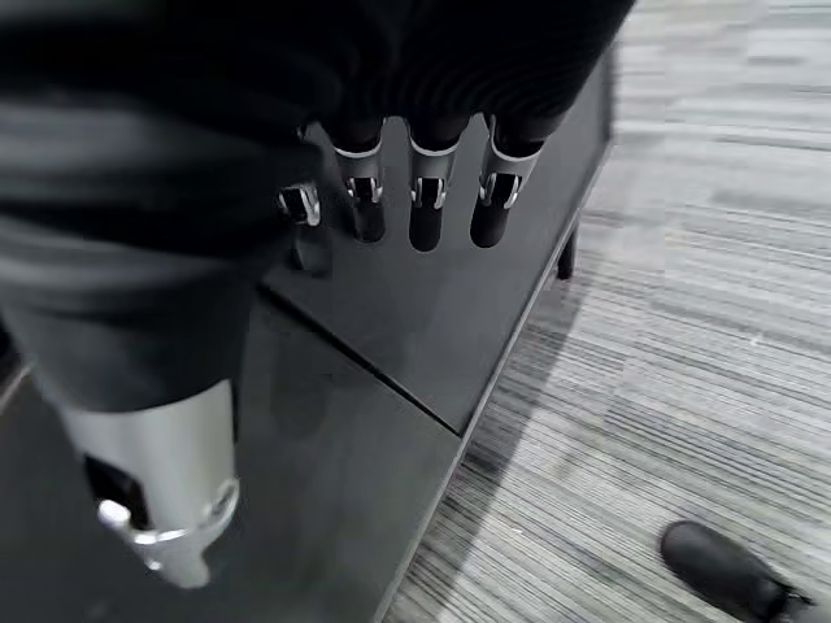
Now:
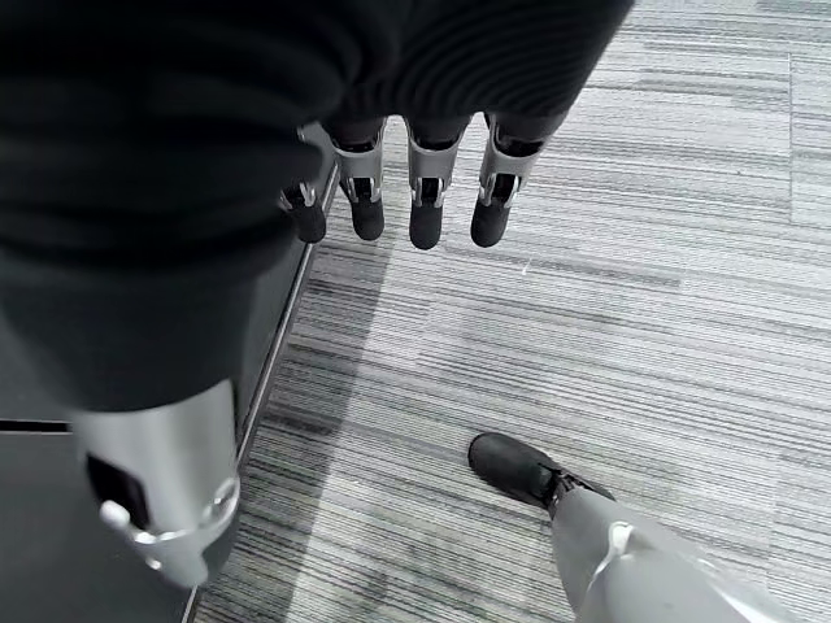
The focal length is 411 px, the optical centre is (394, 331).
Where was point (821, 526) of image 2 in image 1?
out of view
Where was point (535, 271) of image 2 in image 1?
[769, 344]
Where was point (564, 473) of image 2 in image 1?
[796, 592]
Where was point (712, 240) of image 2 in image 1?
out of view
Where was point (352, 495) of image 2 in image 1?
[512, 543]
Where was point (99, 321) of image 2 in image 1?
on the gripper
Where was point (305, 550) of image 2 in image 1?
[453, 586]
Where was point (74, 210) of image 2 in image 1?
on the gripper
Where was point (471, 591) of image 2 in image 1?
out of view
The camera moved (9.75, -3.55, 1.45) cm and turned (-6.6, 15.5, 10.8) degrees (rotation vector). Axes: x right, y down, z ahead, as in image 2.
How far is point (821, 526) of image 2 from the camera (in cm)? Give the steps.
Match in image 1: out of view, so can't triangulate
Estimated depth ≈ 46.3 cm
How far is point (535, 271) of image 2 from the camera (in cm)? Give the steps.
Match in image 1: (769, 344)
Lens distortion: small
Corrected for the turn = (769, 344) rotated by (6.6, -15.5, -10.8) degrees = (598, 249)
Parallax in x = 598 - 535 = 63 px
Pixels from centre = 598 - 394 = 204 px
Depth = (focal length × move right - pixels from centre × move ahead) / parallax = (411 × 9.75 - 204 × 1.45) / 63 = (4007.25 - 295.8) / 63 = 3711.45 / 63 = 58.9 cm
